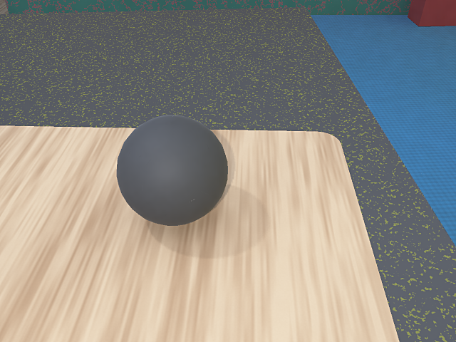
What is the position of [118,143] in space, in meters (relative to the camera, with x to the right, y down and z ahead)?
(-0.075, -0.019, 0.283)

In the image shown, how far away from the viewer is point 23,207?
0.764 ft

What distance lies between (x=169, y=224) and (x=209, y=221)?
0.089 feet

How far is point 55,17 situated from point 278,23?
272mm

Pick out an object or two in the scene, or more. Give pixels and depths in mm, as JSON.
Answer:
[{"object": "ball", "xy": [172, 170], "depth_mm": 184}]

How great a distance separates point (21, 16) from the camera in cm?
50.6

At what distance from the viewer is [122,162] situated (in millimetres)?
194

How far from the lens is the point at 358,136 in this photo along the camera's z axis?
0.287m

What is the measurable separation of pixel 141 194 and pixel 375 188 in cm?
13.9

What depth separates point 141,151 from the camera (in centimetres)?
18.8

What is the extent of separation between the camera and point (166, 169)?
0.184 meters

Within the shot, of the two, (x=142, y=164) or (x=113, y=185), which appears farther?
(x=113, y=185)

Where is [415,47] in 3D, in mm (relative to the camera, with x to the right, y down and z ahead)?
(1177, -778, 2581)

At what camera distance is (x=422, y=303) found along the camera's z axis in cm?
18.2

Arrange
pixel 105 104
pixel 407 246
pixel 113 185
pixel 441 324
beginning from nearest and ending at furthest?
pixel 441 324 < pixel 407 246 < pixel 113 185 < pixel 105 104

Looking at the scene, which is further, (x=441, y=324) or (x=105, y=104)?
(x=105, y=104)

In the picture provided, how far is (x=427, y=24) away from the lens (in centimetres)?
286.4

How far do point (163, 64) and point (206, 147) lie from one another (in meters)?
0.220
